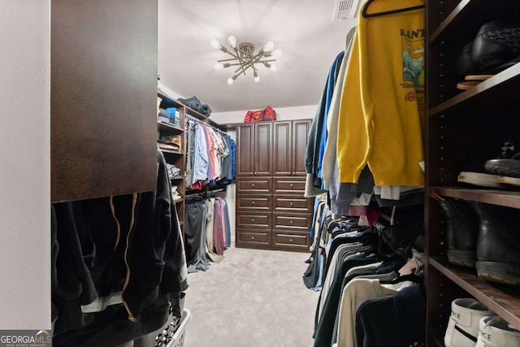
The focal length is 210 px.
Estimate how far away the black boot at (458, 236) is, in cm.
58.7
